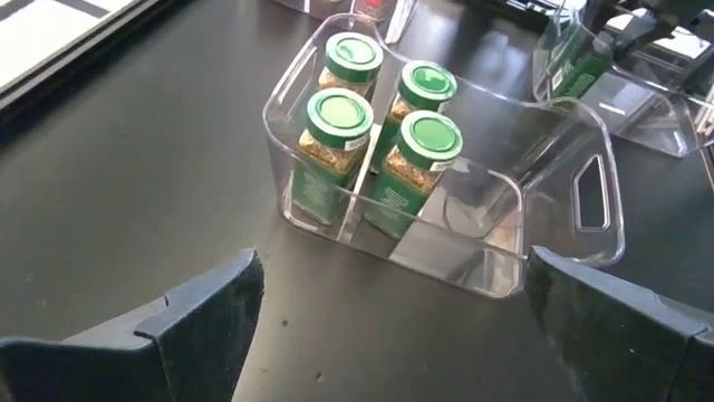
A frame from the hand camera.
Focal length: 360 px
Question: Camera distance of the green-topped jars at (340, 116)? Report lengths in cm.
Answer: 23.5 centimetres

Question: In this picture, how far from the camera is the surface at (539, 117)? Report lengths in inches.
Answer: 13.2 inches

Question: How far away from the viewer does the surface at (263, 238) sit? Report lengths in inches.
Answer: 11.9 inches

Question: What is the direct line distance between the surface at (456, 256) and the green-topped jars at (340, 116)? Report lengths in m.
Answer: 0.134 metres

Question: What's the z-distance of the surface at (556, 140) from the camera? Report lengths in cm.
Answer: 33.8 centimetres

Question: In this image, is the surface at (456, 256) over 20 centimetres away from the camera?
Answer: Yes

